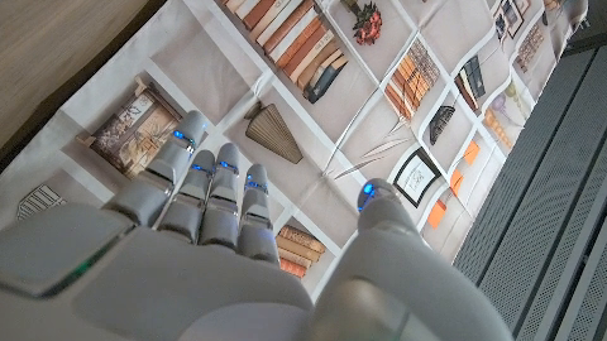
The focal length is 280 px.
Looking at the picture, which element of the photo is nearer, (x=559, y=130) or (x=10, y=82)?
(x=10, y=82)

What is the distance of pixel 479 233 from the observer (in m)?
1.520

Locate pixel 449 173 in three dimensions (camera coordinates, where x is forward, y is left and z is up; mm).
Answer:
(763, -368, -9)

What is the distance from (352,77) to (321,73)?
0.073m

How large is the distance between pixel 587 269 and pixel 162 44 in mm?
1640

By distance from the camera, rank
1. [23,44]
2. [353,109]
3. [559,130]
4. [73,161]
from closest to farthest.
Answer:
[23,44] < [73,161] < [353,109] < [559,130]

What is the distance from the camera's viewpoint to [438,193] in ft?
2.445

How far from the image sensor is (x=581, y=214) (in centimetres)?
135.4

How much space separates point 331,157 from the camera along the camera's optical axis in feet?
1.954

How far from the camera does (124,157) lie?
41.0cm

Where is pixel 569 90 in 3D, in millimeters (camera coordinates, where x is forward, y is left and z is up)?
(1759, -1474, 412)

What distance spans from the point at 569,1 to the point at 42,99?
136.5 centimetres

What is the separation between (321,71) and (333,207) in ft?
0.861

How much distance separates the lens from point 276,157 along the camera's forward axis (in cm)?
55.0

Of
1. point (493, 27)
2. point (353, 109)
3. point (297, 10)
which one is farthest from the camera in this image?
point (493, 27)

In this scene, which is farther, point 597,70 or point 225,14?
point 597,70

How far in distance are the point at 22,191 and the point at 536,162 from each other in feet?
6.648

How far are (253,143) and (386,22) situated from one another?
0.401 metres

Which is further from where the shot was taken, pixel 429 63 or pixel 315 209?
pixel 429 63

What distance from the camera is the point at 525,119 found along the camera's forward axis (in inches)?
35.14

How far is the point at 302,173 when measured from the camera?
57.3 centimetres

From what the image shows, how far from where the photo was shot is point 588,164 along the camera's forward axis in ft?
4.812

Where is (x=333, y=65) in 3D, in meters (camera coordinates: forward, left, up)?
(0.591, -0.058, 0.200)
